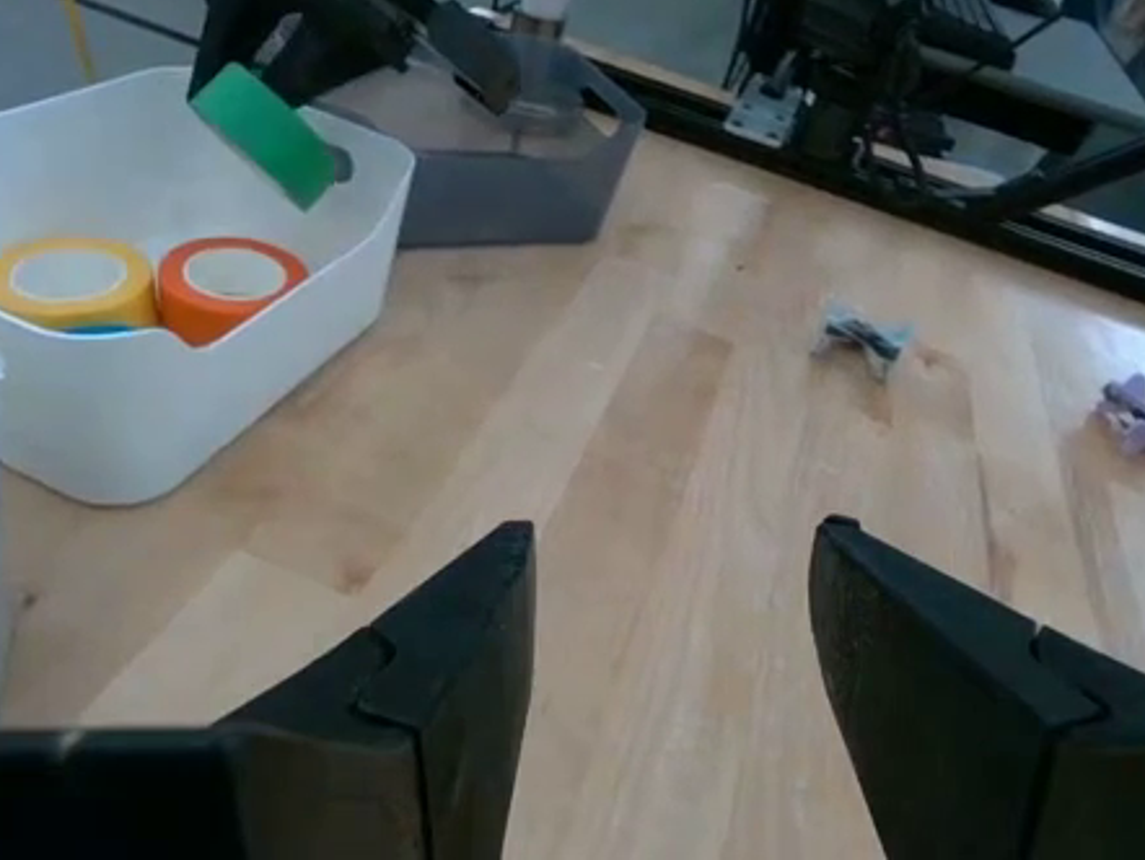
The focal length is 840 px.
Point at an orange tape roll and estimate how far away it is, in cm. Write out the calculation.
Location: (224, 275)
Endpoints: (161, 317), (271, 244)
Span in the image = √((271 - 161)² + (317 - 244)²) = 132 px
Physical span ≈ 6.0 cm
Distance = focal length · physical span / span in the image = 840 · 6.0 / 132 = 38.2 cm
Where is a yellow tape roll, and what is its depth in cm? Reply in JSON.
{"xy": [68, 281], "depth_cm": 33.2}
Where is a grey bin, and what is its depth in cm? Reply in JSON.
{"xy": [521, 169], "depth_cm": 45.8}
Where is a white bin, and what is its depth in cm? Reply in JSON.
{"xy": [102, 164], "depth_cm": 37.6}
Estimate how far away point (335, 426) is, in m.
0.346
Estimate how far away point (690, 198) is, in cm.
60.7
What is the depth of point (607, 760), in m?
0.260
